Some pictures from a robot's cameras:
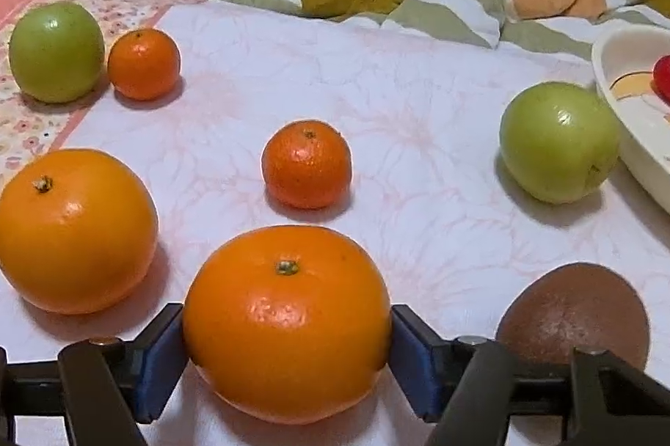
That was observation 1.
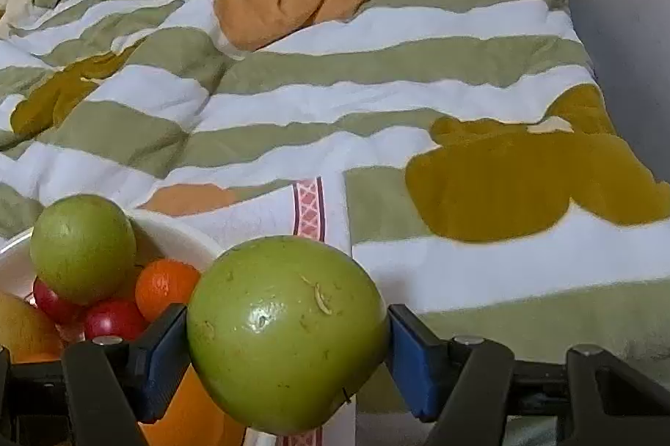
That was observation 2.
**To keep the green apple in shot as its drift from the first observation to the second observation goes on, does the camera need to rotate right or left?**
Left.

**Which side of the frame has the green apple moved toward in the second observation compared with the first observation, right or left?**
Left.

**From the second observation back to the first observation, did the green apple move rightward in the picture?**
Yes.

